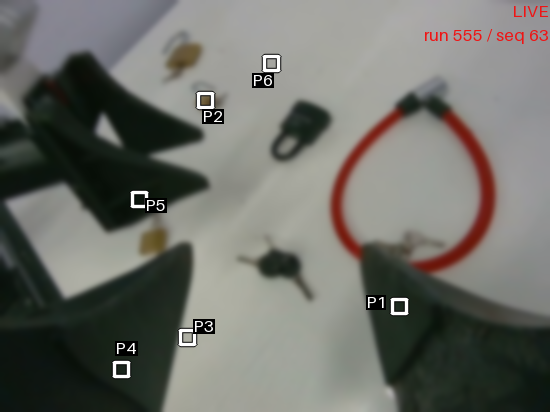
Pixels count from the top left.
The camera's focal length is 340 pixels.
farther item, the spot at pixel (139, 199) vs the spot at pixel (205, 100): the spot at pixel (205, 100)
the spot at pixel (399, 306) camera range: 10.1 cm
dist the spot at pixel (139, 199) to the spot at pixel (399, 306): 22.0 cm
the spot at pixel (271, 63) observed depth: 57.2 cm
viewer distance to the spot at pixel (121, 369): 8.3 cm
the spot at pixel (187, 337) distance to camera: 38.8 cm
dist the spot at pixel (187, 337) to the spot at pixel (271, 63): 45.0 cm
